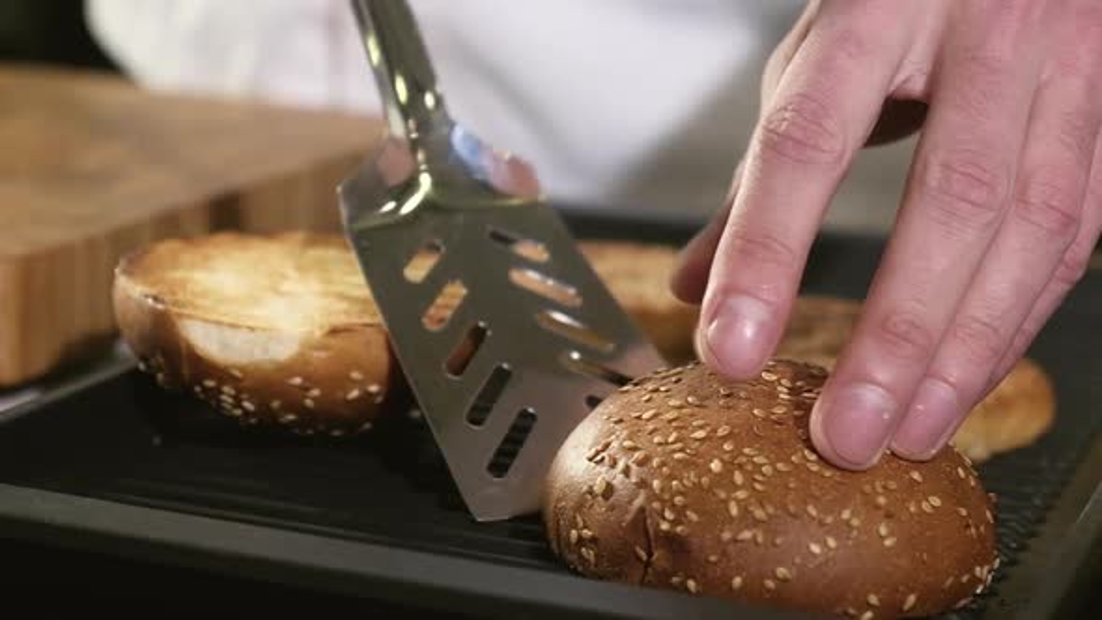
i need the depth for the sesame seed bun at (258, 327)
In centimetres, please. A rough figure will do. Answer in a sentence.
From the viewpoint of this photo, the sesame seed bun at (258, 327) is 72 cm away.
